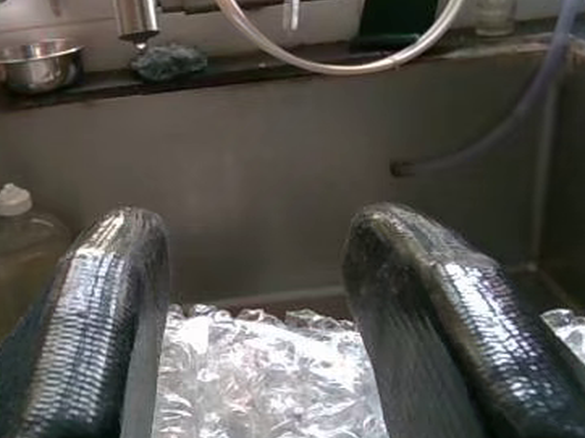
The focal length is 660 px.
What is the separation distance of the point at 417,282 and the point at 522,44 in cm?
54.4

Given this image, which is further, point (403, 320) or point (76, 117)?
point (76, 117)

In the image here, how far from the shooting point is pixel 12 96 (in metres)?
0.530

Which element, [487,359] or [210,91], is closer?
[487,359]

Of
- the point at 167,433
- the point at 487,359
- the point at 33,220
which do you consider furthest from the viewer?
the point at 33,220

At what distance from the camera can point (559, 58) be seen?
1.846ft

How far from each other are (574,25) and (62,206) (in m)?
0.481

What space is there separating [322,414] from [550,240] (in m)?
0.539

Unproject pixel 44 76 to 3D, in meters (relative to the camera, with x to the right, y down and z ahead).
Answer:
(-0.209, -0.120, 0.518)

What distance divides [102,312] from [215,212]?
0.531 m

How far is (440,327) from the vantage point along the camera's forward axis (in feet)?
0.228

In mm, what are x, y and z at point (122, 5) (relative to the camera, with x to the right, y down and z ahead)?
(-93, -117, 339)

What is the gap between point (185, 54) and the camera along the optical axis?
0.540 metres

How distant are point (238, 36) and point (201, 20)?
0.117 feet

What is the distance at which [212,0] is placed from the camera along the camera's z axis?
518 millimetres

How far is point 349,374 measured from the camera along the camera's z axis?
5.75 inches

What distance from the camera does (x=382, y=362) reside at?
94 millimetres

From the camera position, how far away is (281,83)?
0.548 m

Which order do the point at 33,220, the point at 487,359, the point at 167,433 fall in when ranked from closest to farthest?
the point at 487,359 → the point at 167,433 → the point at 33,220

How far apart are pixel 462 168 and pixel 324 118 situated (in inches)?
5.52

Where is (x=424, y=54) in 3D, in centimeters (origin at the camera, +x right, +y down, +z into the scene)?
(11.2, -14.2, 56.0)

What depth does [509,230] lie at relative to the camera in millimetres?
642
